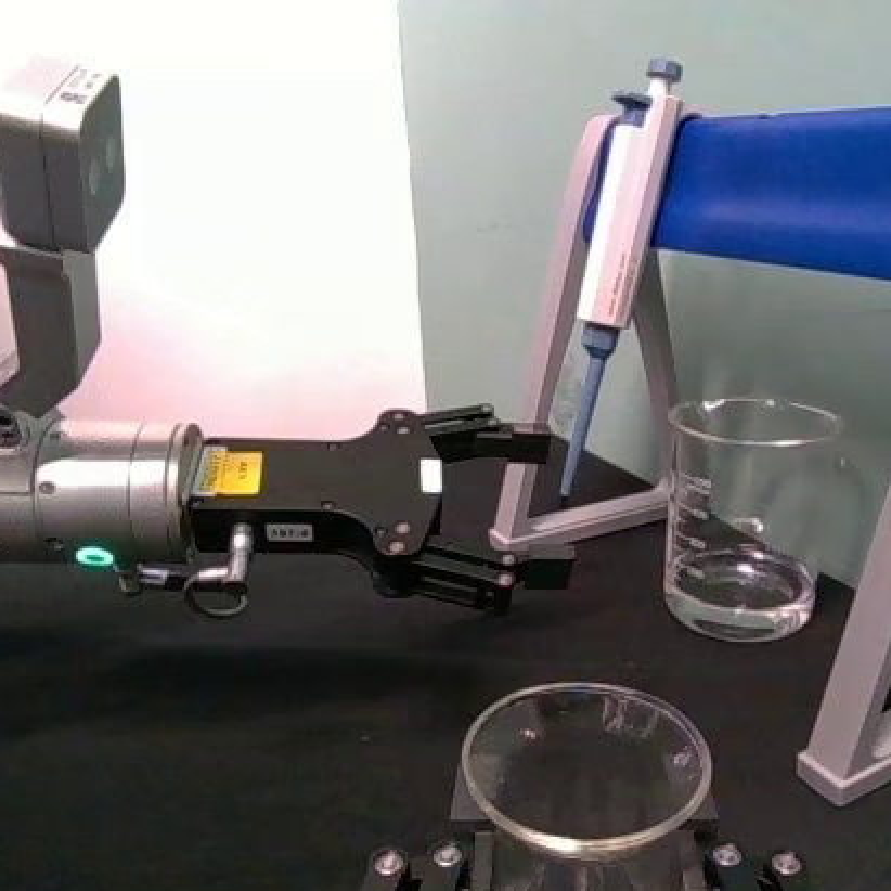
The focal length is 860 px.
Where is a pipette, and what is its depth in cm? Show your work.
Position in the image: (640, 141)
Endpoints: (583, 275), (636, 286)
Size in pixels = √((636 - 583)² + (286 - 275)²) = 54 px
Actual size ≈ 3.0 cm
Distance = focal length × actual size / size in pixels = 860 × 3.0 / 54 = 47.8 cm
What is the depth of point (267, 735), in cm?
39.9
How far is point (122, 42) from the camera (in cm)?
84.2
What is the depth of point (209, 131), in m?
0.91
